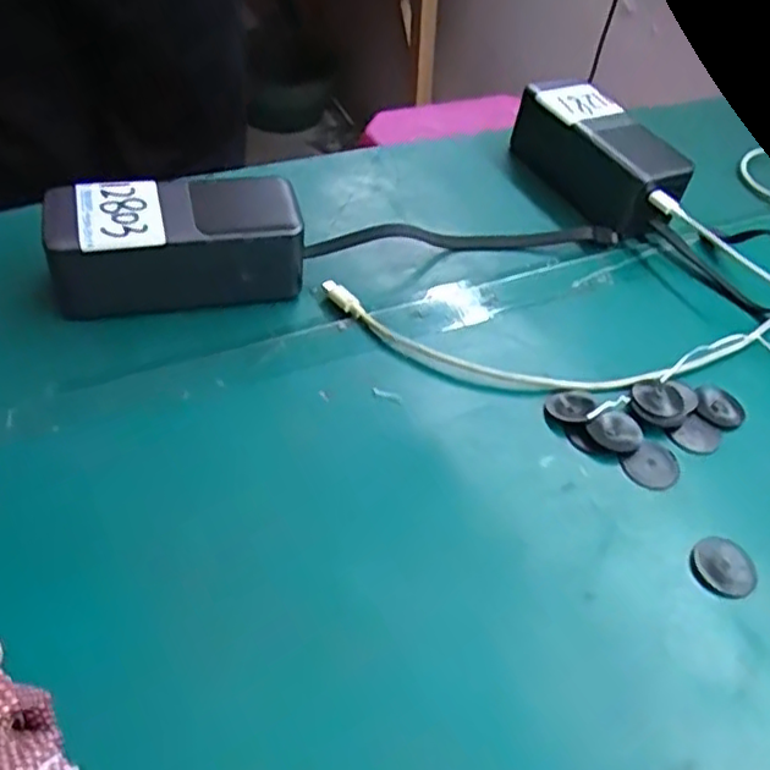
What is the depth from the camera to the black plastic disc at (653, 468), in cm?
37.2
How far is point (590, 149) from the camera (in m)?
0.507
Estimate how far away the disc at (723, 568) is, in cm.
33.7
